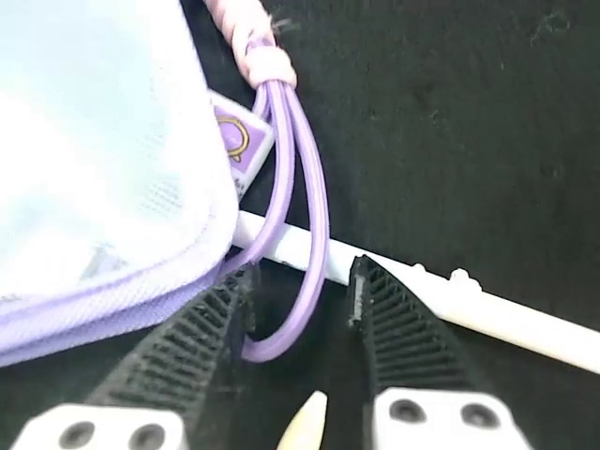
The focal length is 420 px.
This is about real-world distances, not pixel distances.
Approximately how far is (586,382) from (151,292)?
0.520ft

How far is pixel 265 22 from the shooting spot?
16.7 cm

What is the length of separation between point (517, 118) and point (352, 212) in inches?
3.01

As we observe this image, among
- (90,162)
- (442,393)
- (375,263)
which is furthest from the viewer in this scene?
(90,162)

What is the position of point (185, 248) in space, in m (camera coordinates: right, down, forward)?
(-0.036, 0.010, 0.143)

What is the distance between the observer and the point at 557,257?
15.9cm

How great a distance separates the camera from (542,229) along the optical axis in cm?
16.0

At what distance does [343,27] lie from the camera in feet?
0.57

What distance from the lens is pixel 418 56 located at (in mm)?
172

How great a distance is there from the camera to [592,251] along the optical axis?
160 millimetres

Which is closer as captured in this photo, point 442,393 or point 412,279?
point 442,393

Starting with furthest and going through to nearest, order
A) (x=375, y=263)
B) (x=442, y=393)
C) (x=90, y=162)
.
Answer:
(x=90, y=162)
(x=375, y=263)
(x=442, y=393)

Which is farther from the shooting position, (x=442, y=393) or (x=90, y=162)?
(x=90, y=162)

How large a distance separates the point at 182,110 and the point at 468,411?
13.1cm

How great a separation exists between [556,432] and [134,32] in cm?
21.6

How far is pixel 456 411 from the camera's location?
7.7 centimetres

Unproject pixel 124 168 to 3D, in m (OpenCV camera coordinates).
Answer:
(-0.063, -0.019, 0.157)

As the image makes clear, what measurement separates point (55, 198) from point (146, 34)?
71 mm

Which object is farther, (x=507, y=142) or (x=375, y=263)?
(x=507, y=142)

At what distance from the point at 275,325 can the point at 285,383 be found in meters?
0.02

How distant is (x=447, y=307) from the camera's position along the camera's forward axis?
14.7 cm

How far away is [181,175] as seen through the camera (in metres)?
0.15

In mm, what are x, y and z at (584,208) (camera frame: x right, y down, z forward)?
(112, -5, 162)
